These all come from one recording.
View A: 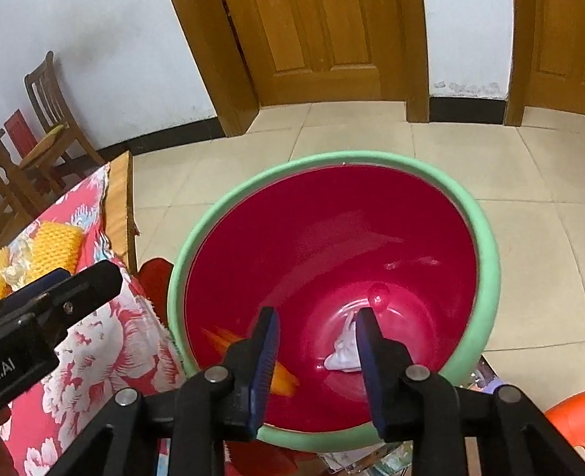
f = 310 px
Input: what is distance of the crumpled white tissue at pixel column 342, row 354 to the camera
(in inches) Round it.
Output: Around 15 in.
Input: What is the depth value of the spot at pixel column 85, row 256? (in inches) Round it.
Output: The depth is 10 in.
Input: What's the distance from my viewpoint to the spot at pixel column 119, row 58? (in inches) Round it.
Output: 47 in from the camera.
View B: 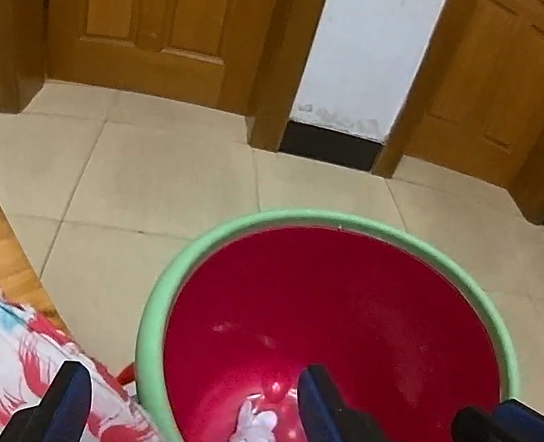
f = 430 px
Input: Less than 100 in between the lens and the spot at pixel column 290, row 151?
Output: yes
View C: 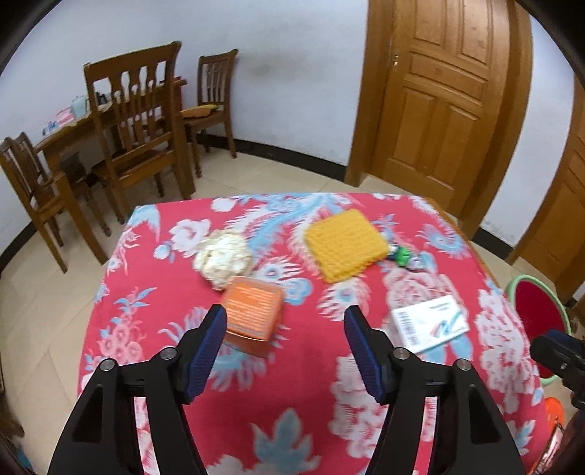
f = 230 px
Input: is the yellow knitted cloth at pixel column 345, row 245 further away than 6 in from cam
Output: yes
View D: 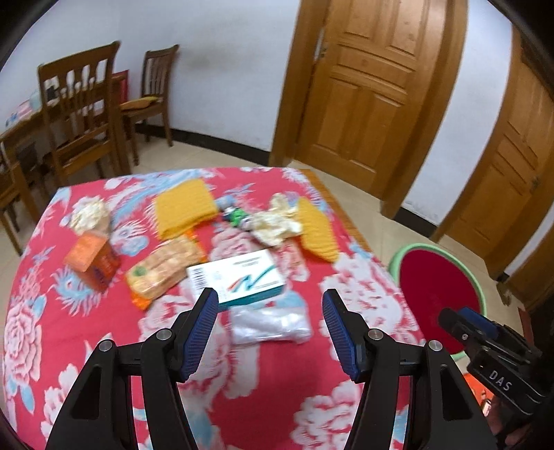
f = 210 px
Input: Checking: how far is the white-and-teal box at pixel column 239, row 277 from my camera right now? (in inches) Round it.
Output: Depth: 8 in.
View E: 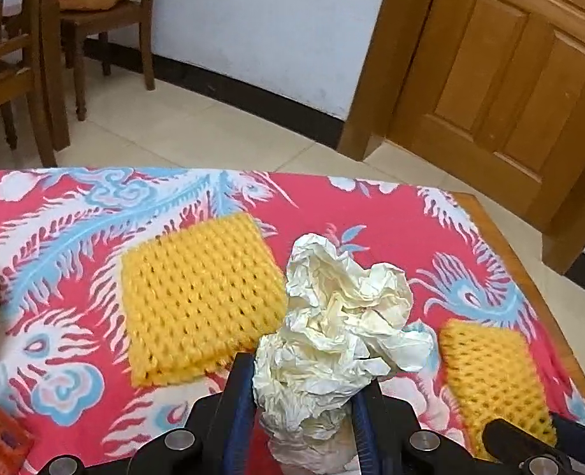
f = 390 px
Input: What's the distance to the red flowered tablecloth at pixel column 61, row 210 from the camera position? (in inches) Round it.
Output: 9 in or so.
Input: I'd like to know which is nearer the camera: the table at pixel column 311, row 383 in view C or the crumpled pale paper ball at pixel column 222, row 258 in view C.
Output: Should be the table.
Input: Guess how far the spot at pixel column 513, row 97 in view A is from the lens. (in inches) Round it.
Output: About 36 in from the camera.
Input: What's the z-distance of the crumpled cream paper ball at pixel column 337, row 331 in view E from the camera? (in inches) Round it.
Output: Its depth is about 4 in.
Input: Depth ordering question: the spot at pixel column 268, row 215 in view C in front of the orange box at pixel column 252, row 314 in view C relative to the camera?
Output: no
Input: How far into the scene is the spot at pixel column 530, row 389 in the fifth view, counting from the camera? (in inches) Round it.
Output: Roughly 7 in from the viewpoint.
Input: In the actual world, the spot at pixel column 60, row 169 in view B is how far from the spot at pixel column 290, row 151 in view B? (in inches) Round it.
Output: Around 29 in.
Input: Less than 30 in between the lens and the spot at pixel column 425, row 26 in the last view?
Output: no
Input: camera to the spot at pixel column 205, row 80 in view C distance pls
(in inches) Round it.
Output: The camera is 53 in from the spot at pixel column 205, row 80 in view C.
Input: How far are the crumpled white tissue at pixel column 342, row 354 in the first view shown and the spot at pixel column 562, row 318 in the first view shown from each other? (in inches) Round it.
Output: Roughly 25 in in a straight line.
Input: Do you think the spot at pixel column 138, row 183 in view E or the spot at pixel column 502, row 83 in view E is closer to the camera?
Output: The spot at pixel column 138, row 183 in view E sits closer.
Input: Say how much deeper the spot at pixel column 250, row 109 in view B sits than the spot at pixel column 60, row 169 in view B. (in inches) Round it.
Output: Depth difference is 16 in.
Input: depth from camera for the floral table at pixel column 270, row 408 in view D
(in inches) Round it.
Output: It's roughly 5 in from the lens.
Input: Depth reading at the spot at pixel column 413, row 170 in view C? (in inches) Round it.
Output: Depth: 53 in.
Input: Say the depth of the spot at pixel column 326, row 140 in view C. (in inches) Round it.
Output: 54 in.
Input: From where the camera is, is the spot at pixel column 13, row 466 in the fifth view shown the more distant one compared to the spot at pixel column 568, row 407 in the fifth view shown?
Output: no
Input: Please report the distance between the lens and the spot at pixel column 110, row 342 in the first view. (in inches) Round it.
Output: Depth: 8 in.
